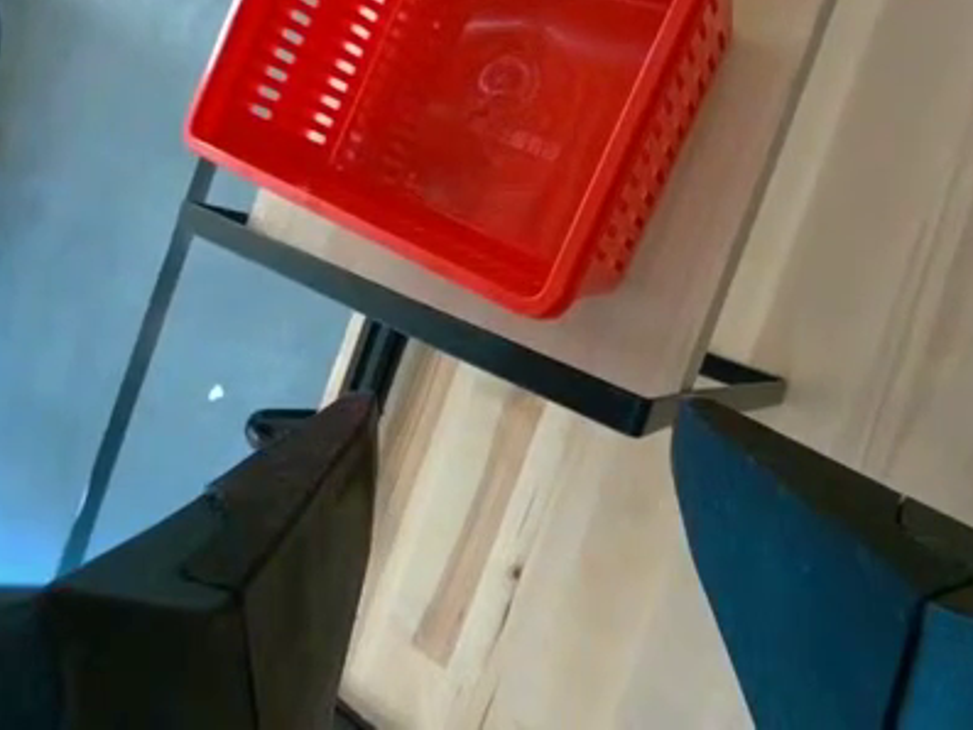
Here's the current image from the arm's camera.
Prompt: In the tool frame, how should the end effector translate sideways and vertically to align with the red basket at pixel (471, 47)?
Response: Aligning the claw with the red basket at pixel (471, 47) in the end effector's frame takes 1.0 centimetres to the left and 4.2 centimetres up.

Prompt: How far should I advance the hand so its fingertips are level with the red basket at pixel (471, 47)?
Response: The gripper's remaining advance to be level with the red basket at pixel (471, 47) is 20.2 centimetres.

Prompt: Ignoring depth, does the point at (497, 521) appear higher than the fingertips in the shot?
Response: No.

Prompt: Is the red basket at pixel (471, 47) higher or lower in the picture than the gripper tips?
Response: In the picture, the red basket at pixel (471, 47) appears higher than the gripper tips.

